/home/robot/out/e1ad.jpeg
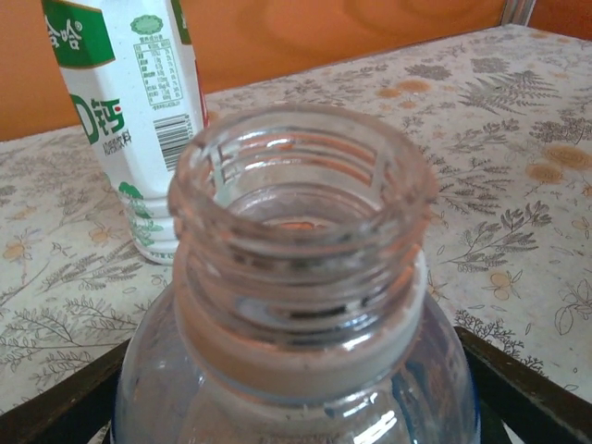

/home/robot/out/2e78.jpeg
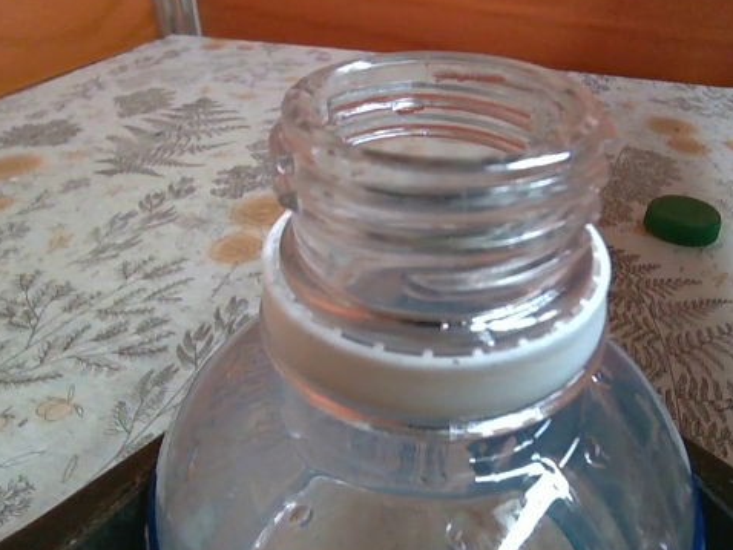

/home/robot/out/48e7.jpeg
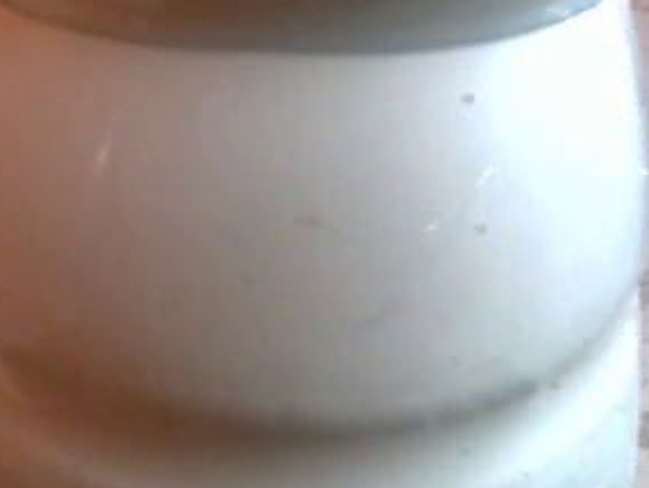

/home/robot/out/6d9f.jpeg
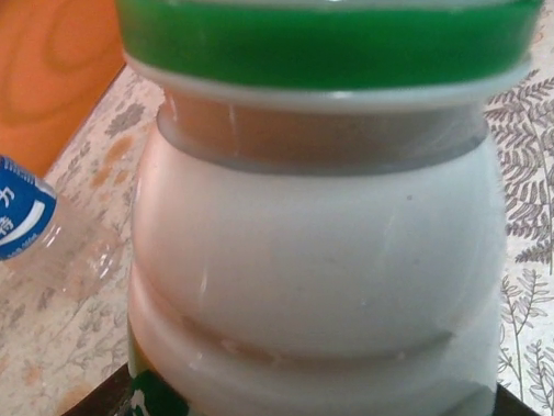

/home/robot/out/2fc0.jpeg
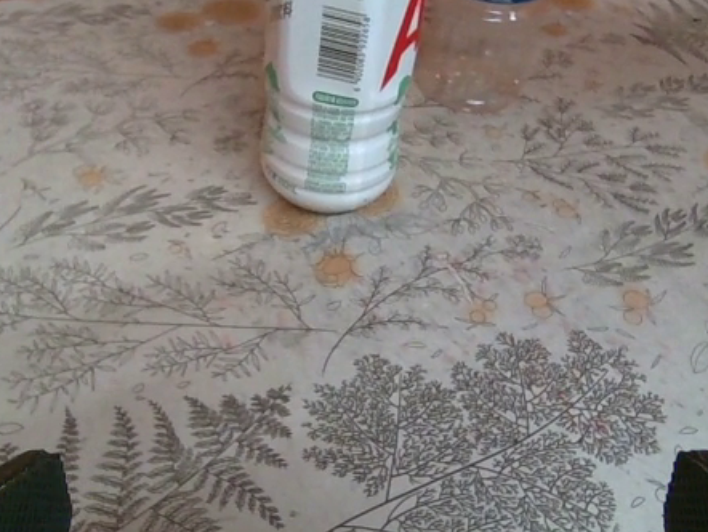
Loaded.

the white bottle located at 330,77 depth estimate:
0.254 metres
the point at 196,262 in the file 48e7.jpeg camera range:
0.050 metres
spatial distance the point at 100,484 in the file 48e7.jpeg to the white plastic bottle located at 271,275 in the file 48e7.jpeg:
0.017 metres
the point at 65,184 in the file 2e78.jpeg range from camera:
0.392 metres
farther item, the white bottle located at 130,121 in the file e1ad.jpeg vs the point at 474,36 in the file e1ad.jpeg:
the point at 474,36 in the file e1ad.jpeg
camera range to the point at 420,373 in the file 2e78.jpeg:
0.080 metres
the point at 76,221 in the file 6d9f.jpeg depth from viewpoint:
0.339 metres
